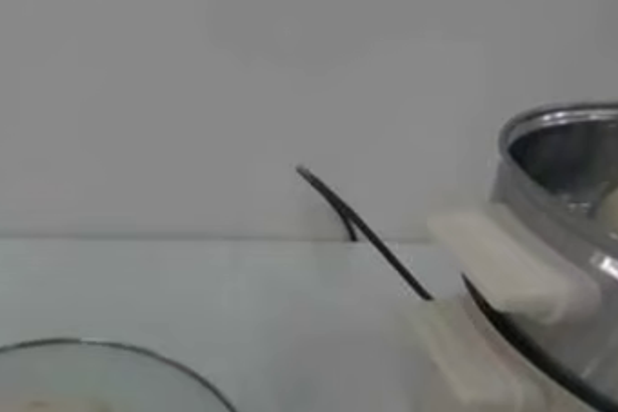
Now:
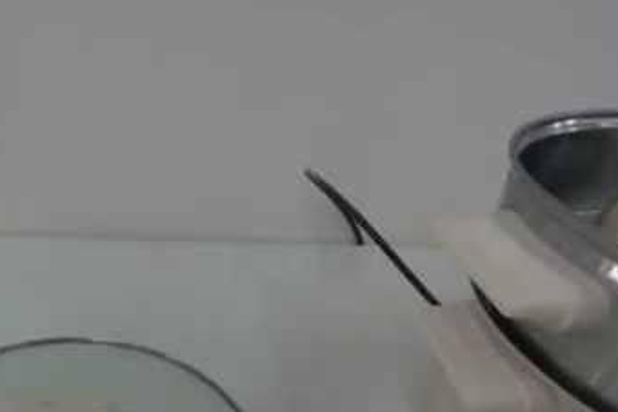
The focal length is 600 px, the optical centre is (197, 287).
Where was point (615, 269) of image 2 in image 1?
[606, 261]
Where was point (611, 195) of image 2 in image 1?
[602, 187]
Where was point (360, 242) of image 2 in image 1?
[354, 238]
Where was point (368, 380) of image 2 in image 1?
[362, 376]
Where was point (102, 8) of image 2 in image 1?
[90, 6]
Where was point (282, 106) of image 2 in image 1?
[273, 102]
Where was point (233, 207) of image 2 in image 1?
[225, 205]
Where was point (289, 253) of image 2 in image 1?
[283, 250]
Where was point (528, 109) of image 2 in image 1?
[519, 103]
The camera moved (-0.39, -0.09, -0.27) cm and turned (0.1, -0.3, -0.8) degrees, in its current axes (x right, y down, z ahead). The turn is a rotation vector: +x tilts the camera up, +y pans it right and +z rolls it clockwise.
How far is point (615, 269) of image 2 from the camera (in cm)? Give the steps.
Match in image 1: (606, 261)
Lens distortion: small
With the camera's turn undone = (606, 261) rotated by (-0.1, 0.3, 0.8) degrees = (611, 268)
Shift in x = 611 − 615 = -4 px, too small to triangulate
Estimated depth ≈ 24.9 cm
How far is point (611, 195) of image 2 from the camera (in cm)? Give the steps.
Match in image 1: (602, 187)
Lens distortion: small
With the camera's turn undone = (602, 187) rotated by (-0.1, 0.3, 0.8) degrees = (608, 193)
Shift in x = 608 − 611 = -3 px, too small to triangulate
Estimated depth ≈ 39.9 cm
